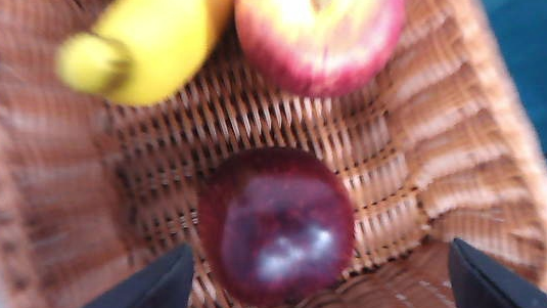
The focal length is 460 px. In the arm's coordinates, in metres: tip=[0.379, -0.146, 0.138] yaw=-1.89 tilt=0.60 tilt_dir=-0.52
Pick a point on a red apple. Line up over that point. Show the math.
Red apple: at (321, 3)
Where the gripper would land: (308, 254)
Gap right in the image ≈ 0.003 m
Gap up in the image ≈ 0.092 m
Image right, in the arm's axes = (cos(yaw), sin(yaw)) = (cos(-1.89), sin(-1.89)) = (-0.314, -0.949)
Image up, in the arm's axes = (-sin(yaw), cos(yaw)) = (0.949, -0.314)
Move = gap right × image right + gap up × image up = 0.003 × (-0.314, -0.949) + 0.092 × (0.949, -0.314) = (0.086, -0.032) m
New position = tip + move = (0.379, -0.146) + (0.086, -0.032) = (0.465, -0.178) m
Length of the move = √(0.086² + (-0.032)²) = 0.092 m
Lined up to begin with (within 0.02 m)? 0.092 ≥ 0.02, so no
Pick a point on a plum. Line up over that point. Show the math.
Plum: at (276, 225)
Where the gripper would land: (308, 254)
Gap right in the image ≈ -0.012 m
Gap up in the image ≈ 0.010 m
Image right, in the arm's axes = (cos(yaw), sin(yaw)) = (cos(-1.89), sin(-1.89)) = (-0.314, -0.949)
Image up, in the arm's axes = (-sin(yaw), cos(yaw)) = (0.949, -0.314)
Move = gap right × image right + gap up × image up = -0.012 × (-0.314, -0.949) + 0.010 × (0.949, -0.314) = (0.013, 0.008) m
New position = tip + move = (0.379, -0.146) + (0.013, 0.008) = (0.392, -0.138) m
Length of the move = √(0.013² + 0.008²) = 0.015 m
Lined up to begin with (within 0.02 m)? 0.015 < 0.02, so yes
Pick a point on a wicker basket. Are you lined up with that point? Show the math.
Wicker basket: at (477, 132)
Where the gripper would land: (308, 254)
Gap right in the image ≈ 0.074 m
Gap up in the image ≈ 0.051 m
Image right, in the arm's axes = (cos(yaw), sin(yaw)) = (cos(-1.89), sin(-1.89)) = (-0.314, -0.949)
Image up, in the arm's axes = (-sin(yaw), cos(yaw)) = (0.949, -0.314)
Move = gap right × image right + gap up × image up = 0.074 × (-0.314, -0.949) + 0.051 × (0.949, -0.314) = (0.025, -0.086) m
New position = tip + move = (0.379, -0.146) + (0.025, -0.086) = (0.404, -0.232) m
Length of the move = √(0.025² + (-0.086)²) = 0.090 m
Lined up (within 0.02 m)? 0.090 ≥ 0.02, so no
